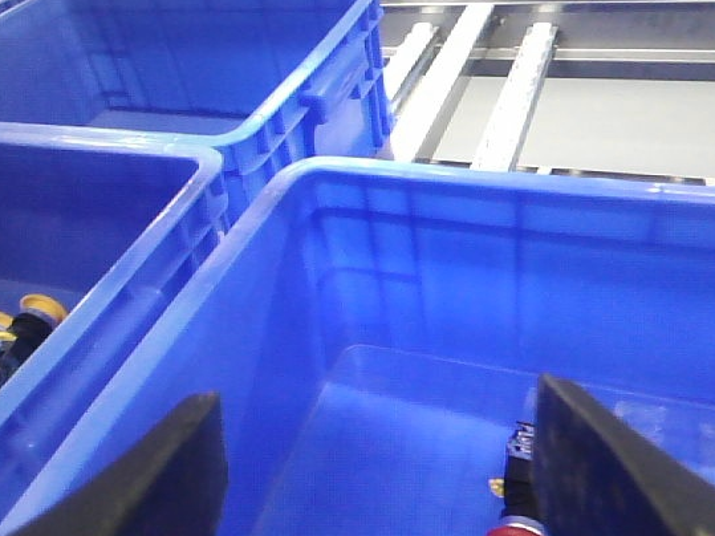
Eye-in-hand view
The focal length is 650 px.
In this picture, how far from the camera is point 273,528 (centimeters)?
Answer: Roughly 37.7 centimeters.
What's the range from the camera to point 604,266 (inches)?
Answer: Roughly 13.6 inches.
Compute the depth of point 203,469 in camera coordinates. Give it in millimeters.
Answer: Roughly 104 millimeters.
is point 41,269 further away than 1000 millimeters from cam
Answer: No.
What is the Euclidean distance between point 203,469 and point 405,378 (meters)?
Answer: Roughly 0.344 meters.
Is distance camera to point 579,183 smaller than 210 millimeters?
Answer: No.
